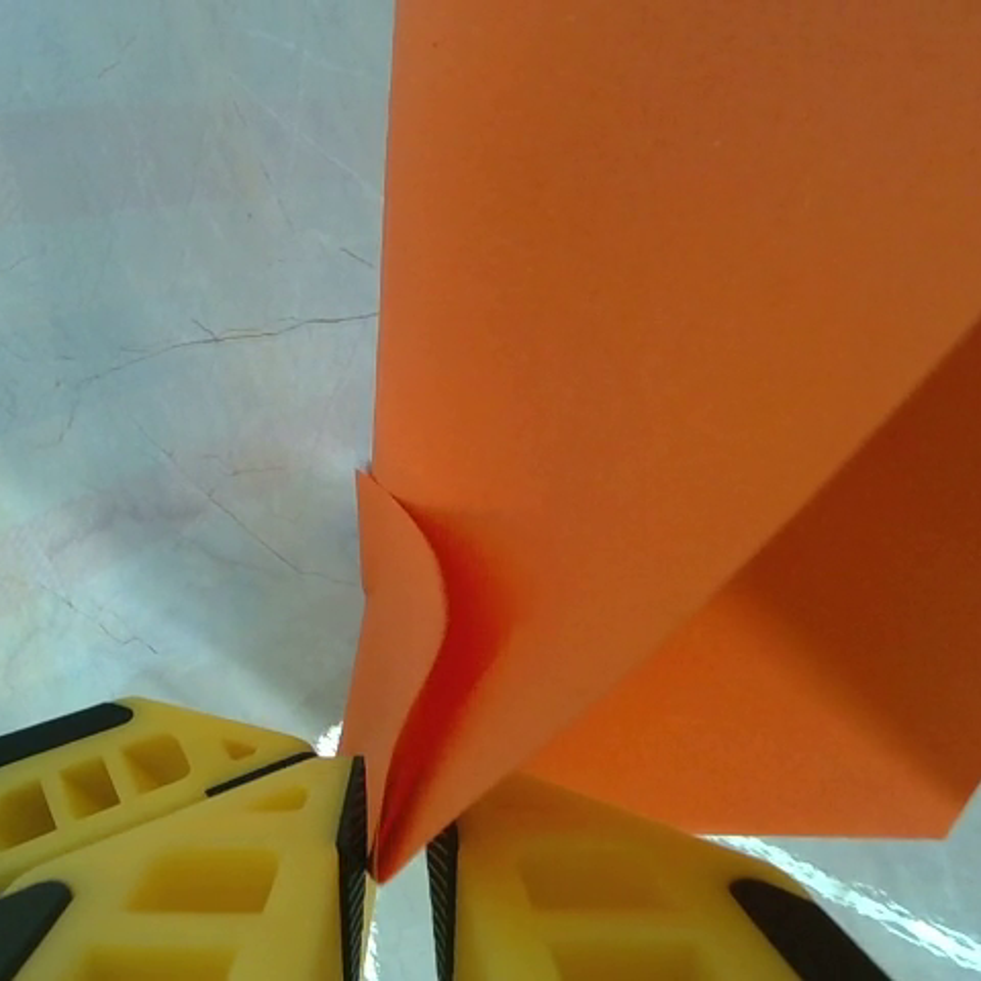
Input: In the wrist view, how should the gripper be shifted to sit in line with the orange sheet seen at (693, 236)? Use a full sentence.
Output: The horizontal and vertical correction to target the orange sheet seen at (693, 236) is 1.2 inches right and 2.4 inches up.
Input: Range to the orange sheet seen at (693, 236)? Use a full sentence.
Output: The orange sheet seen at (693, 236) is at a depth of 3.3 inches.
